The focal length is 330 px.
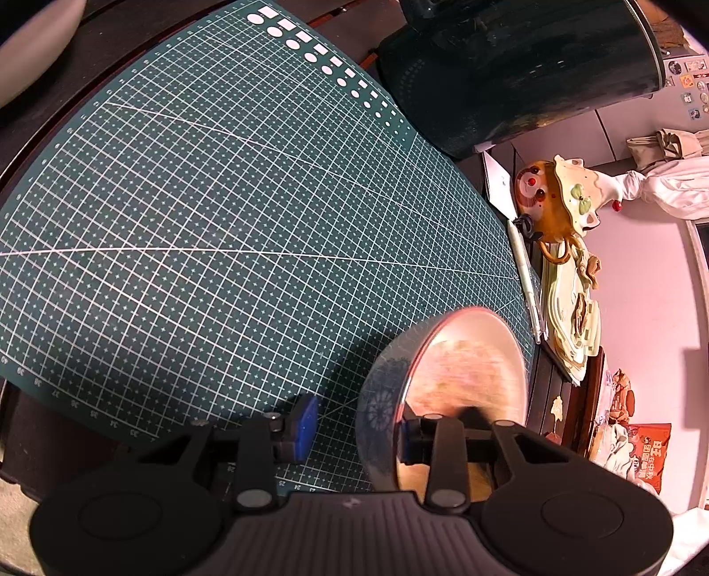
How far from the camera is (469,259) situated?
0.27 m

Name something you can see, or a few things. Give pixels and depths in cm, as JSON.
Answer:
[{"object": "green gridded cutting mat", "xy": [221, 221], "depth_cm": 14.3}, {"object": "bowl", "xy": [465, 390], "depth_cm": 17.1}]

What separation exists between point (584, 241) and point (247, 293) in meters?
1.64

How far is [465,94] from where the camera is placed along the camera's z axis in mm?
201

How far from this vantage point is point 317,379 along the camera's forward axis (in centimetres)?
17.1

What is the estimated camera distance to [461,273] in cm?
25.9

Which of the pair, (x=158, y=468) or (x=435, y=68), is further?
(x=435, y=68)

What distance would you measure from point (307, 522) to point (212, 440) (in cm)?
4.7

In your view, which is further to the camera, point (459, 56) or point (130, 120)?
point (459, 56)

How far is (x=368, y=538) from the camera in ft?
0.16

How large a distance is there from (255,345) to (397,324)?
0.10m

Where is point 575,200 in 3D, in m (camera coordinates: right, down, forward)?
(0.256, -0.141, 0.293)

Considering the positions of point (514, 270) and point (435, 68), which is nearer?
point (435, 68)

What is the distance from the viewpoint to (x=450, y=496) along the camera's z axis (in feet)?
0.20

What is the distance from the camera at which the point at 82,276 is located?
10.2 cm

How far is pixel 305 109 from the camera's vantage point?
17.4 cm

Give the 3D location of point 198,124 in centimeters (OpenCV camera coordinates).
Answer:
(-7.8, -10.3, 13.3)

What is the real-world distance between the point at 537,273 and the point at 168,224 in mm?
412
